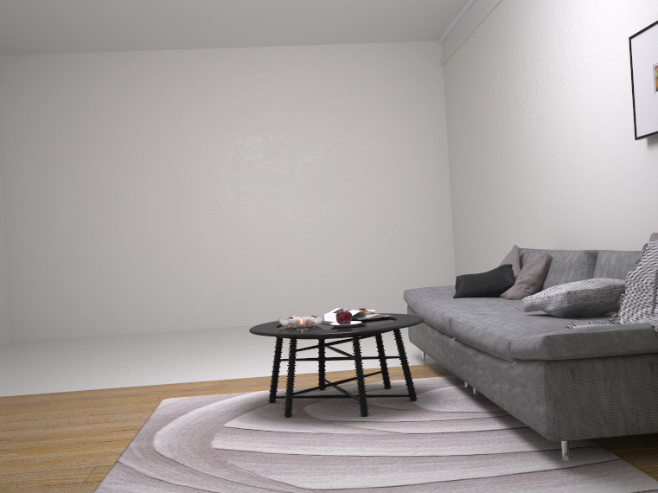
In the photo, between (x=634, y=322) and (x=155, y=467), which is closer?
(x=634, y=322)

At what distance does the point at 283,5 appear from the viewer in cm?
741

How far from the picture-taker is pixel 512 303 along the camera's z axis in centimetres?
462

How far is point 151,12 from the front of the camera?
292 inches

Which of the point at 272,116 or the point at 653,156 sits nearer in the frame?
the point at 653,156

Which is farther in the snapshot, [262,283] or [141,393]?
[262,283]

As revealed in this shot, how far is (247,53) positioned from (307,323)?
18.2 ft

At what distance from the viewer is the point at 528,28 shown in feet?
19.7

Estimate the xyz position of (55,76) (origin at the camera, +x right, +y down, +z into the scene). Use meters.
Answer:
(-3.08, -1.92, 8.74)

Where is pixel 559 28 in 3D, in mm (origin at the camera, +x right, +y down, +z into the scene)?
(1637, -1549, 5370)

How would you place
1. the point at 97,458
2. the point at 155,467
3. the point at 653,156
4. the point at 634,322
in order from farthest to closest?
the point at 653,156, the point at 97,458, the point at 155,467, the point at 634,322

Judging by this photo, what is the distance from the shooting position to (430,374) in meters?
4.87

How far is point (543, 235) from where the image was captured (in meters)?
5.97

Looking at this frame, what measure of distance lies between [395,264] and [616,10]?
4.88 meters

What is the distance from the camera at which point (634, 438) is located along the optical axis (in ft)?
10.2

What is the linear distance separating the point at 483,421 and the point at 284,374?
2.06 metres

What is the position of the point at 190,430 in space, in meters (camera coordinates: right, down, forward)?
(-0.67, 0.89, 3.73)

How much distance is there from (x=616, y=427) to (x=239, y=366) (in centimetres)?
352

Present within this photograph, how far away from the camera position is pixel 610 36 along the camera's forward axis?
15.1 ft

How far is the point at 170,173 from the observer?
8.82 m

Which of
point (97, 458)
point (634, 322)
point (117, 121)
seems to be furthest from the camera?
point (117, 121)

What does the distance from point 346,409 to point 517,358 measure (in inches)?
45.8

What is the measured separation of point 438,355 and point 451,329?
1.58ft
